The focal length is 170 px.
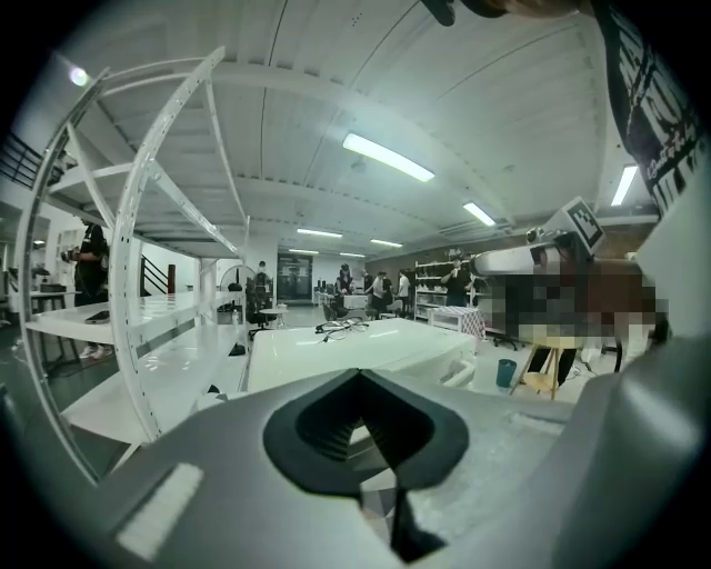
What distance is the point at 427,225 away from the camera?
4267mm

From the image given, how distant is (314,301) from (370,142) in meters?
4.519

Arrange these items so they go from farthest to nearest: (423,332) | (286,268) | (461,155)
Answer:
(286,268)
(461,155)
(423,332)

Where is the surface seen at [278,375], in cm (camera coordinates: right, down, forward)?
(-9.6, 10.8, 17.8)

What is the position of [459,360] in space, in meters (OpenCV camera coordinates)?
(0.195, 0.142, 0.276)

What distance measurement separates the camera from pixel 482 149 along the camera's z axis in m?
1.463

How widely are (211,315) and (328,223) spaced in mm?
3739

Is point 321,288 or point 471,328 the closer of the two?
point 471,328

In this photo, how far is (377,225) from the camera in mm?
4526

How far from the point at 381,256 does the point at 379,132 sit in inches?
159.33

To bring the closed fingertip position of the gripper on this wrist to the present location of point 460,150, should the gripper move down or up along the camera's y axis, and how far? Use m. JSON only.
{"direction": "up", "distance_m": 1.800}

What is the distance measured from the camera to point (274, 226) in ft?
14.749

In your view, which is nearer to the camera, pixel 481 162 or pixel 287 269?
pixel 481 162

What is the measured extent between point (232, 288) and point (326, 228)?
3463 millimetres

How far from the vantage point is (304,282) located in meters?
5.079

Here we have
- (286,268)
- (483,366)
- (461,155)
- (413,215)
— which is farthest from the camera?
(286,268)

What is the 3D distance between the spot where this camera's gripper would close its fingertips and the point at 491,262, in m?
0.157

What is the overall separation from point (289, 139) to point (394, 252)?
14.120 ft

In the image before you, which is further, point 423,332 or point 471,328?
point 471,328

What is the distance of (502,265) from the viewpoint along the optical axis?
138 mm

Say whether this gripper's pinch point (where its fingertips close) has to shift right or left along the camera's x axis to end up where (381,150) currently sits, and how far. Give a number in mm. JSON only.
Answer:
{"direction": "right", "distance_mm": 242}

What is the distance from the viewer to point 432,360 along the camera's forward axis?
24.5 cm

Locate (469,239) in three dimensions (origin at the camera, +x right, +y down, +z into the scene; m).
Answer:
(3.174, -1.328, 4.138)

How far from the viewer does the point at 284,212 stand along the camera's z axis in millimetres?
3817

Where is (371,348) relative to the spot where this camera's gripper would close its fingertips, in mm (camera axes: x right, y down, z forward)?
(18, 57, 176)

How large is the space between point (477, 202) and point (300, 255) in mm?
4834

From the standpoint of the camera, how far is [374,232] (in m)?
5.040
